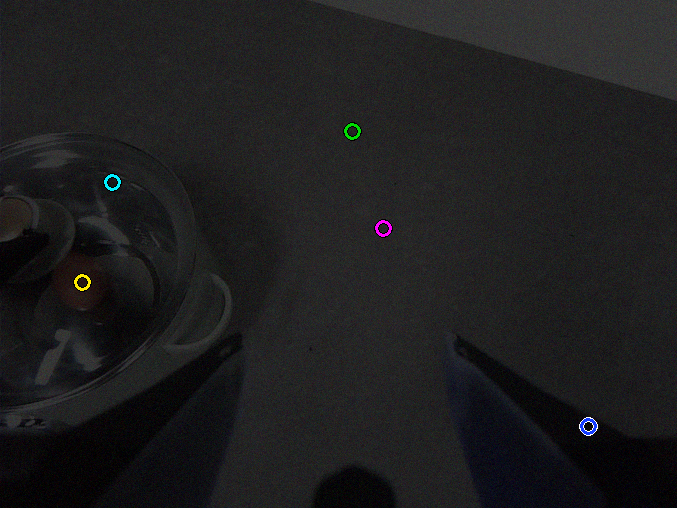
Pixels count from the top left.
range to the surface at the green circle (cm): 63.4
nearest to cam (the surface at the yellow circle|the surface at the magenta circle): surface at the yellow circle
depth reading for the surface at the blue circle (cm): 8.4
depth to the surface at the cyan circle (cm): 43.8
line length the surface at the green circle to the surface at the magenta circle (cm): 15.1
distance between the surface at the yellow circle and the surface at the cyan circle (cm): 9.3
